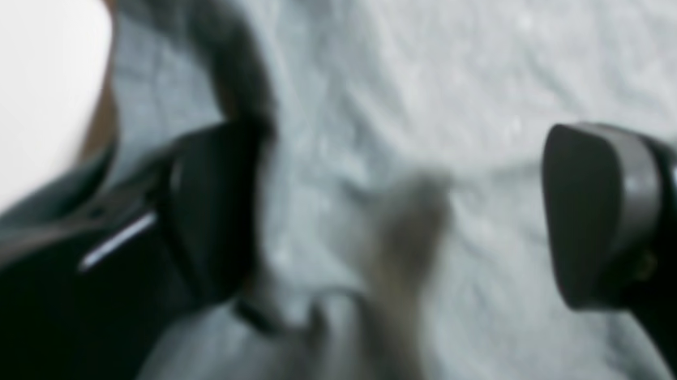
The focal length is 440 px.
Prompt: depth of the point at <589, 297>
Report lengths in centimeters. Format: JSON
Response: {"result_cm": 7.2}

Prompt: What depth would a depth sensor at the camera report for the point at <58, 50>, in centimeters? Format: JSON
Response: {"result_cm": 10.3}

Prompt: Checking: how far is the point at <642, 153> from my camera right now, in centimeters? Format: JSON
Response: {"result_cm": 6.4}

Prompt: Estimate how far from the lens the point at <223, 215> is. Report lengths in centimeters. Format: JSON
Response: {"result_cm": 9.0}

Prompt: Depth comparison between the point at <612, 248> and the point at <101, 114>: which is farther? Format: JSON
Response: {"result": "point at <101, 114>"}

